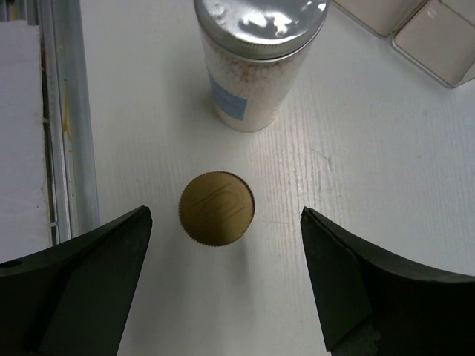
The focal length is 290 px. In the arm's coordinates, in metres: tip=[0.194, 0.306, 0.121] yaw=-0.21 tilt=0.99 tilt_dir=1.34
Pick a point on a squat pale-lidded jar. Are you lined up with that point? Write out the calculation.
Squat pale-lidded jar: at (256, 40)
Going straight down, the gripper lands at: (225, 214)
Offset right in the picture ≈ 0.012 m
Offset up in the picture ≈ 0.070 m
Picture right, in the arm's axes = (cos(yaw), sin(yaw)) = (cos(-0.21), sin(-0.21)) = (0.978, -0.208)
Picture up, in the arm's axes = (-sin(yaw), cos(yaw)) = (0.208, 0.978)
Move = offset right × picture right + offset up × picture up = 0.012 × (0.978, -0.208) + 0.070 × (0.208, 0.978) = (0.026, 0.066) m
Target = tip + move = (0.194, 0.306) + (0.026, 0.066) = (0.220, 0.372) m
Distance to move = √(0.026² + 0.066²) = 0.071 m
Lined up (within 0.02 m)? 0.071 ≥ 0.02, so no
